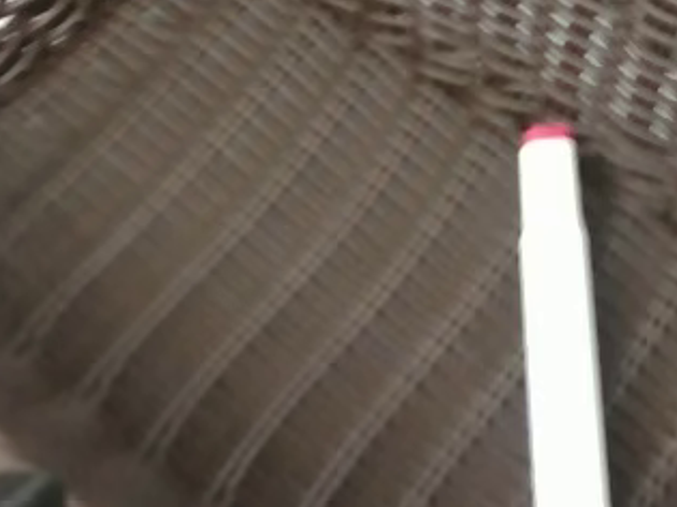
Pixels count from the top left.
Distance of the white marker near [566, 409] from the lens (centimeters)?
28.7 centimeters

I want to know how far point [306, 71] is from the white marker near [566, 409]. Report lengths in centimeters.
11.6 centimeters

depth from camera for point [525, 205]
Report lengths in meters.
0.313 meters

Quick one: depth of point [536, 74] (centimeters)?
31.3 centimeters

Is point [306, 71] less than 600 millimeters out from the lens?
yes

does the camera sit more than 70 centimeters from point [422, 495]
no

